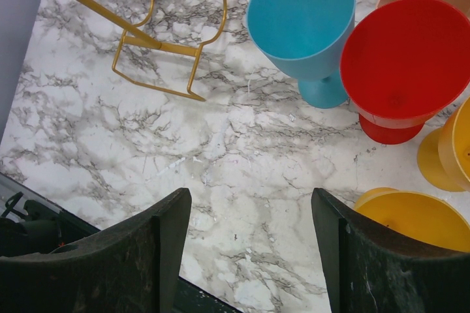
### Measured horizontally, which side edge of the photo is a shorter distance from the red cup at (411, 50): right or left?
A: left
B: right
B

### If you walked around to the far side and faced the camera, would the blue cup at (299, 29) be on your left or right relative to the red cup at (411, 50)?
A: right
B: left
A

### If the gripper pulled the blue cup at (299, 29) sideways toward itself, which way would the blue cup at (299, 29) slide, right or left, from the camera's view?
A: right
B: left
B

